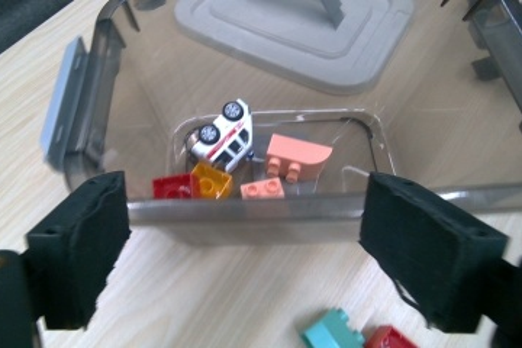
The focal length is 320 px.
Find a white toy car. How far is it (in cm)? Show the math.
Position in the image: (218, 145)
Edge pixels: (203, 160), (250, 116)
Size in the image = sqrt((250 - 203)^2 + (160 - 116)^2) = 64 px
Actual size ≈ 5.3 cm
Distance = focal length * actual size / size in the image = 320 * 5.3 / 64 = 26.5 cm
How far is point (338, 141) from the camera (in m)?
0.286
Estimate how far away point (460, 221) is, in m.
0.068
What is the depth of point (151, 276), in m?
0.250
